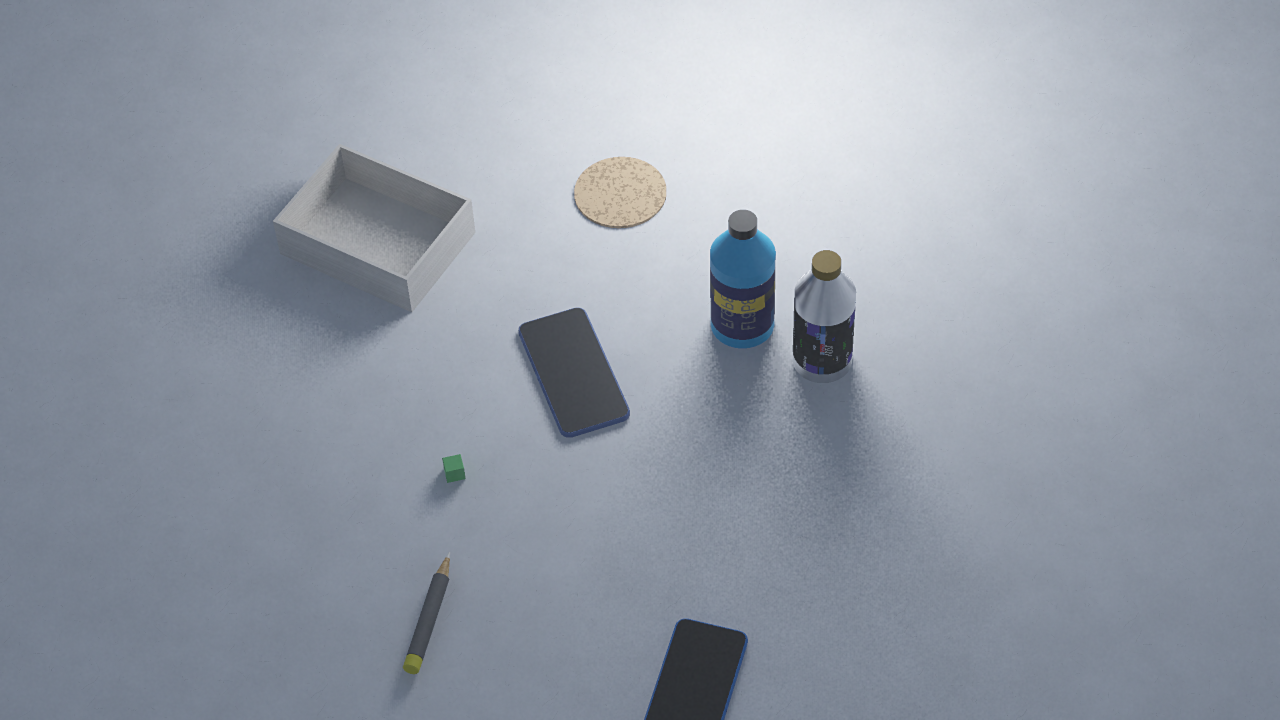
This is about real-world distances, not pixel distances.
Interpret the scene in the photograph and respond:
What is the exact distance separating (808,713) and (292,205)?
81.6 cm

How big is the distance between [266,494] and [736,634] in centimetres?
51.0

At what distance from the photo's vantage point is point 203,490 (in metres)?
2.56

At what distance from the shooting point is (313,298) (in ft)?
8.91

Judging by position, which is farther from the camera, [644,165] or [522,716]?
[644,165]

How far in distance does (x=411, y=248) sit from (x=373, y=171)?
0.10 m

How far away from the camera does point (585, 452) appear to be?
2579mm

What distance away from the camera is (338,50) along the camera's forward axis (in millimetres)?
2945

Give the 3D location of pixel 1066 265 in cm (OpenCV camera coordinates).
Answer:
(46.3, -10.2, 271.2)

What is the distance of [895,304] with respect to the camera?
105.73 inches

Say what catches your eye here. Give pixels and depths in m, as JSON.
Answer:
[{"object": "phone", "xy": [573, 372], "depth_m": 2.632}]

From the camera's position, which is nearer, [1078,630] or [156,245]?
[1078,630]

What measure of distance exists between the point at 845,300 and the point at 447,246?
1.503ft

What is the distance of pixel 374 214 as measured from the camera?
109.54 inches

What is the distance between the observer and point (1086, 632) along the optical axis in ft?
7.97

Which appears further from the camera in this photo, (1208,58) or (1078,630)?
(1208,58)

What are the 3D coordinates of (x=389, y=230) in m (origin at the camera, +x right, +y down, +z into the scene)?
(-0.277, -0.143, 2.767)

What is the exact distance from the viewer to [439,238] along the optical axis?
2689mm
